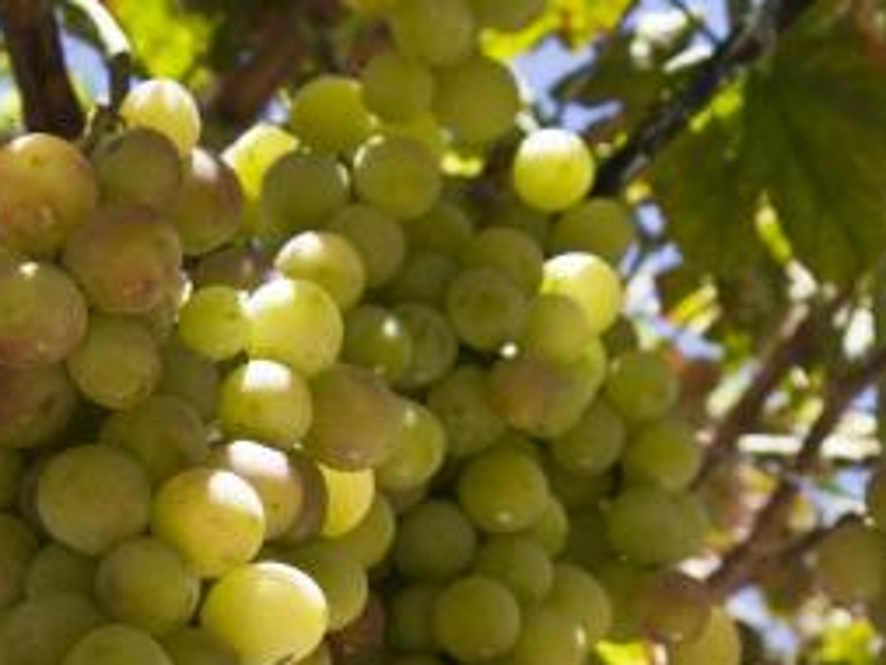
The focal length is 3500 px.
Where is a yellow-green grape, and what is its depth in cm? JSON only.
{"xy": [267, 614], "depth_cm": 71.2}
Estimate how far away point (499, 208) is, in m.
0.915
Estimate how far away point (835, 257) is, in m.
1.050
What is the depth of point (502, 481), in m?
0.848
